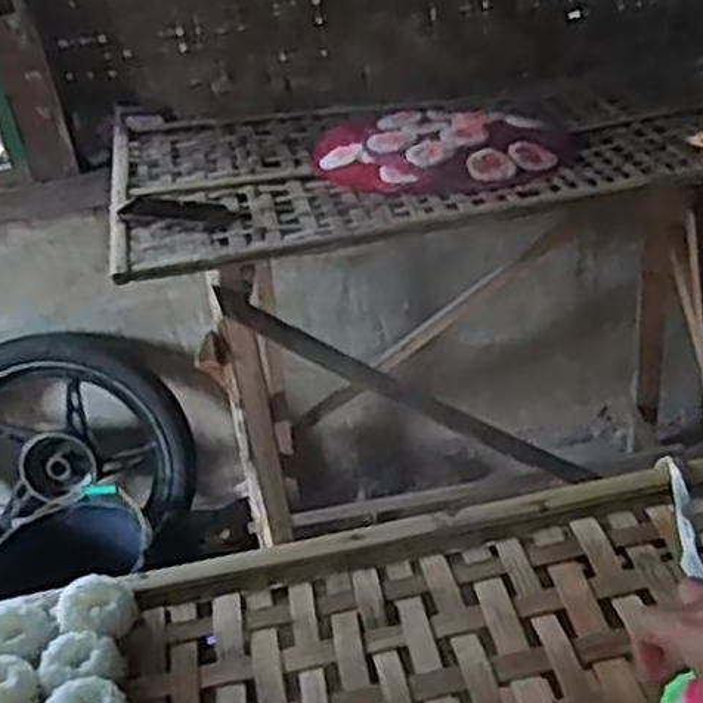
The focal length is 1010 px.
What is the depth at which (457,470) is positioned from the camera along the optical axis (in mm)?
2422

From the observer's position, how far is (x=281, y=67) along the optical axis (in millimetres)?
2140

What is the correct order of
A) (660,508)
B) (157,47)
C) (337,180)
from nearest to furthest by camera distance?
1. (660,508)
2. (337,180)
3. (157,47)

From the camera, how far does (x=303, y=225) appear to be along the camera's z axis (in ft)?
4.971

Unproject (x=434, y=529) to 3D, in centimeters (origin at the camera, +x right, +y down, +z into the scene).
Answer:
(6.4, 13.5, 75.1)

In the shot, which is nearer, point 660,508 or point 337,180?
point 660,508

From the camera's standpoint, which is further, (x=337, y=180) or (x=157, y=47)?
(x=157, y=47)

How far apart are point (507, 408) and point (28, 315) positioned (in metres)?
1.117

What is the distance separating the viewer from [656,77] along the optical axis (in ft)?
7.133

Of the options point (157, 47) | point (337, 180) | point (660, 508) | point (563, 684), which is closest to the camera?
point (563, 684)

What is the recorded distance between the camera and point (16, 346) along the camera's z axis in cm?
218.1

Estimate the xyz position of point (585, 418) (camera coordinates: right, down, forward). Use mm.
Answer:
(591, 171, 2495)

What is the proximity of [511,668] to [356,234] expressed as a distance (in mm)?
920

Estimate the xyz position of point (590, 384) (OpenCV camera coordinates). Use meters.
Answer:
(0.594, 0.085, 2.467)

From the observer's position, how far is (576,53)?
217.0 cm

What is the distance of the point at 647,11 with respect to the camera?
212.7 cm

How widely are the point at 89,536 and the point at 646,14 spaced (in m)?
1.576

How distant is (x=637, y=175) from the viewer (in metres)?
1.561

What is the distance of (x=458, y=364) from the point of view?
93.59 inches

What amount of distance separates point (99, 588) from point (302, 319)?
158.0cm

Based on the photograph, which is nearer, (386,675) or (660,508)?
(386,675)

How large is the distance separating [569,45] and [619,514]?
161.4cm

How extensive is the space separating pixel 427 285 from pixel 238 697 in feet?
5.567
